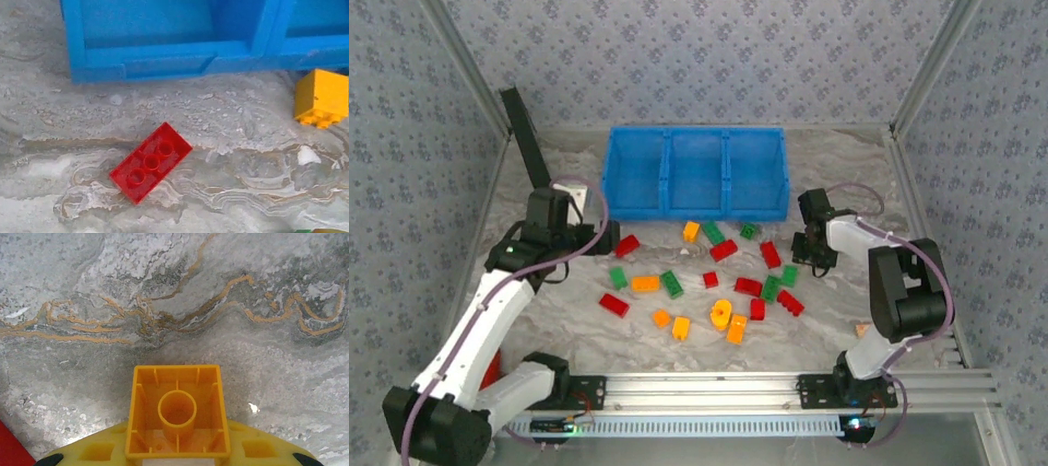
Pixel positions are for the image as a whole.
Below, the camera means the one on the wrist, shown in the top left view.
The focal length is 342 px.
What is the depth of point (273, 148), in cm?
30.5
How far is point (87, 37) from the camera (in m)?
0.316
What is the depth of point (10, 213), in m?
0.268
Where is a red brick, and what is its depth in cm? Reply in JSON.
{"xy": [150, 162], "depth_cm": 27.2}
